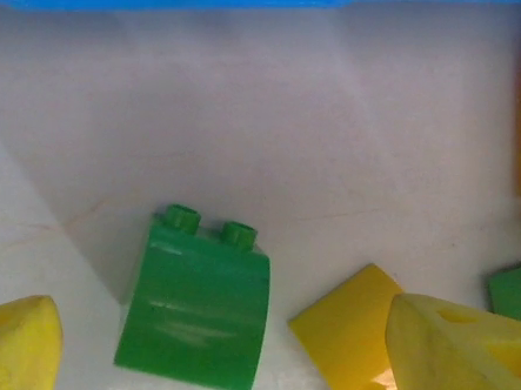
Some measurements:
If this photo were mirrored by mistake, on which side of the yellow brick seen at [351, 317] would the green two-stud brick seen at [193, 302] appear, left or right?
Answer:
right
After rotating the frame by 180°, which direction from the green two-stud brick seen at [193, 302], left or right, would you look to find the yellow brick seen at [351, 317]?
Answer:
left
